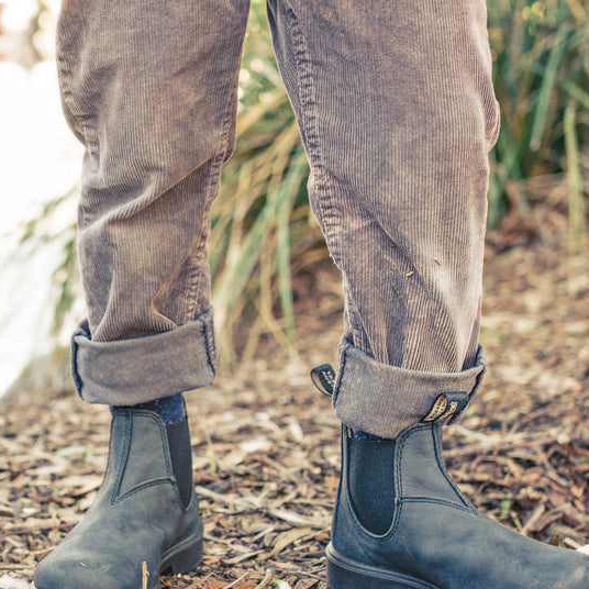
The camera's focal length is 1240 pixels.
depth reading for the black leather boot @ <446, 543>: 0.889 meters
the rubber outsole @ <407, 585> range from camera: 0.918 meters
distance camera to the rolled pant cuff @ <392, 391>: 0.865 meters
